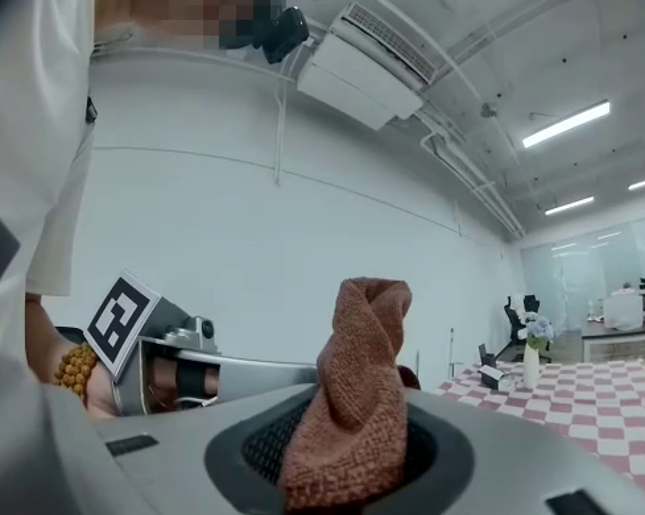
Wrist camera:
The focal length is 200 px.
Prompt: How far does the point at (272, 332) sit from the cloth located at (355, 391)?
1: 2.3 meters
2: 1.5 meters
3: 0.7 meters
4: 1.0 meters
Response: 4: 1.0 meters

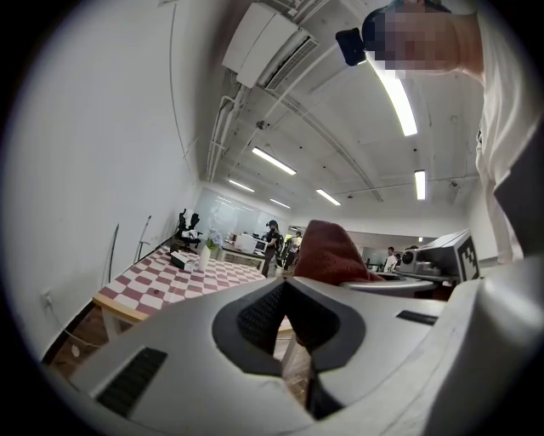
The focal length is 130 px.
Prompt: How far does the point at (379, 177) sit from the point at (229, 204)?
1: 4.4 meters
2: 2.2 meters
Response: 1: 4.4 meters

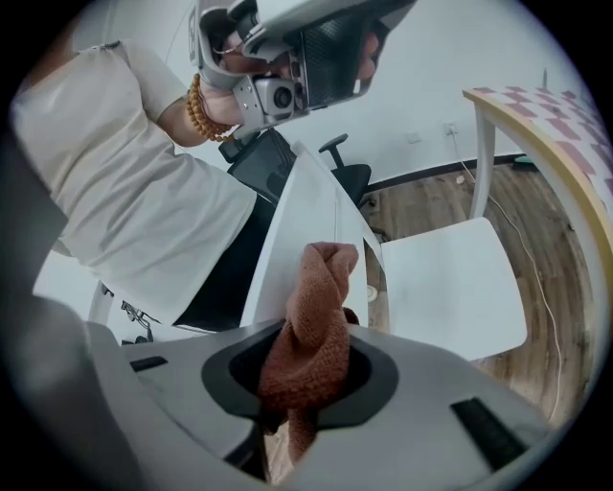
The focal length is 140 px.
Prompt: How far does the point at (417, 130) sit from the rust-brown cloth located at (315, 308)?
1: 0.6 meters
2: 0.3 meters
3: 1.2 meters
Response: 3: 1.2 meters

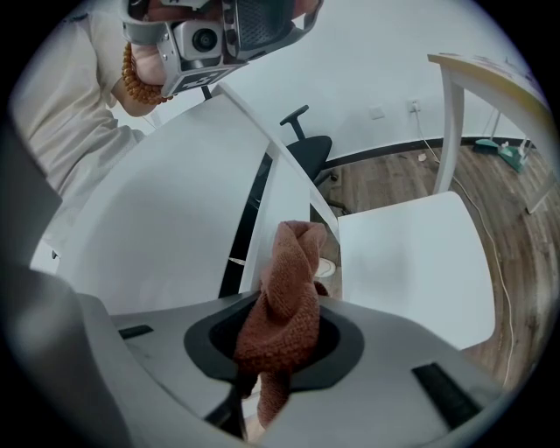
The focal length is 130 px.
Prompt: How far does the point at (227, 219) sit from the point at (350, 280)?
1: 0.2 meters
2: 0.4 meters
Response: 2: 0.4 meters

